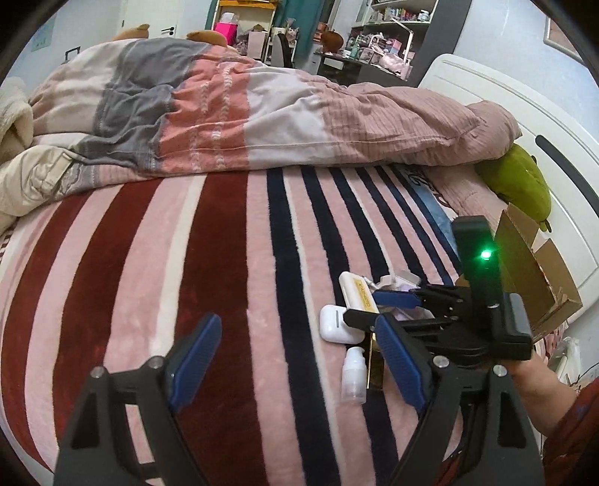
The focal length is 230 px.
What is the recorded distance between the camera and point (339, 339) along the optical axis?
222 millimetres

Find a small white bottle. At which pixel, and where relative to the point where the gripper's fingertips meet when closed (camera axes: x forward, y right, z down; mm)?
(354, 376), offset (65, 54, 84)

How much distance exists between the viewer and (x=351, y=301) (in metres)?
0.233

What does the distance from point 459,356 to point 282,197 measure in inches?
12.78

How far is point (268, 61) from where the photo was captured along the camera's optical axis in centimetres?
168.4

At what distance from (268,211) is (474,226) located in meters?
0.271

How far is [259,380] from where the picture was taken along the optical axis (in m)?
0.182

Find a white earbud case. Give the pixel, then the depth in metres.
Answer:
(337,324), 0.226 metres

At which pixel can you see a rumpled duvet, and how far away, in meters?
[243, 112], 0.345 meters

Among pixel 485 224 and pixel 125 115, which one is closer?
pixel 485 224

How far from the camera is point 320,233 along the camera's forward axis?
32.7 centimetres

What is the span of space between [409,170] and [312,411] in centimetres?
65.0

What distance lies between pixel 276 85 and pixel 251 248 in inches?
13.46

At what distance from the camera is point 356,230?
1.159ft

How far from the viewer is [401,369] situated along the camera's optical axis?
78 millimetres

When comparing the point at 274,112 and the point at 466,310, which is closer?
the point at 466,310

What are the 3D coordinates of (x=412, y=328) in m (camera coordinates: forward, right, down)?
(0.158, 0.089, 0.059)

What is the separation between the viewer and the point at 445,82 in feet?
2.720

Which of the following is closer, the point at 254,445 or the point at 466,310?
the point at 254,445

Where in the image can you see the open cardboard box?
[532,273]

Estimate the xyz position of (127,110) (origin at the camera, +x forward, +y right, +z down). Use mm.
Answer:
(274, -320, -267)
